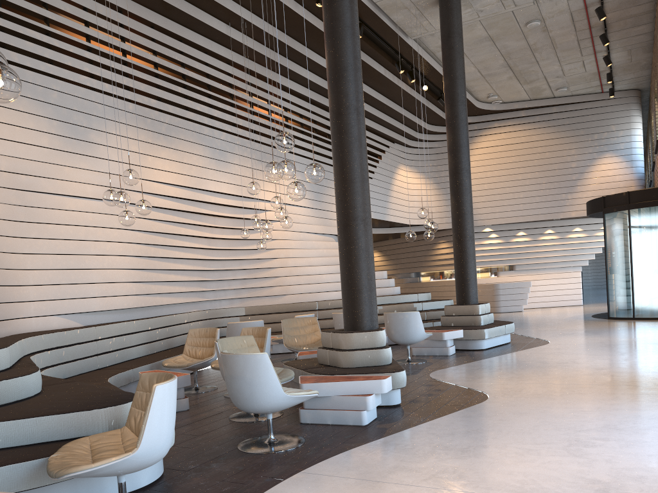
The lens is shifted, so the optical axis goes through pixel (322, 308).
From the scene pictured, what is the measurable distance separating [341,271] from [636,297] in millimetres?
9015

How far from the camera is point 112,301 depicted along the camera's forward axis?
746 centimetres

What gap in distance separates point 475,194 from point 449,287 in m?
3.23

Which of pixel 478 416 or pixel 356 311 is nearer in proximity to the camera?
pixel 478 416

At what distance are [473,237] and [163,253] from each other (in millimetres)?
5186

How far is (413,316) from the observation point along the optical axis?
804 cm

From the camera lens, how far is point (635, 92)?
52.5 feet

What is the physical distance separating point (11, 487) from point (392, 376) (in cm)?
330

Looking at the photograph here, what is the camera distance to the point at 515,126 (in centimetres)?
1682

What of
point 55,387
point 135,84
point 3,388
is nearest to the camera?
point 3,388

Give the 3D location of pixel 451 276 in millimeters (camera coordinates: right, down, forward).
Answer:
(4371, -1065, 19199)

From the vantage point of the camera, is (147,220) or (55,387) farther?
(147,220)

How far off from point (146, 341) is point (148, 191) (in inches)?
84.4

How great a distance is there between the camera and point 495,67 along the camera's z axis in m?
13.6

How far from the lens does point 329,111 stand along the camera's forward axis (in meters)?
6.01

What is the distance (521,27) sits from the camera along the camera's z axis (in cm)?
1148

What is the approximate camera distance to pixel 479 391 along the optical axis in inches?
234

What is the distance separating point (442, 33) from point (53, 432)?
9150mm

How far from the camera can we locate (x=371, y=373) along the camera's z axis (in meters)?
5.40

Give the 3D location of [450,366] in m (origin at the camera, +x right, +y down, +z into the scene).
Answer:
(1.74, 0.80, 7.67)

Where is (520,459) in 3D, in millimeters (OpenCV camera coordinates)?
(1281, 984, 3657)

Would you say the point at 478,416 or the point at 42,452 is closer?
the point at 42,452

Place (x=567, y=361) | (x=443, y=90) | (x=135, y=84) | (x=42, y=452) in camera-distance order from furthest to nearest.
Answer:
(x=443, y=90)
(x=135, y=84)
(x=567, y=361)
(x=42, y=452)
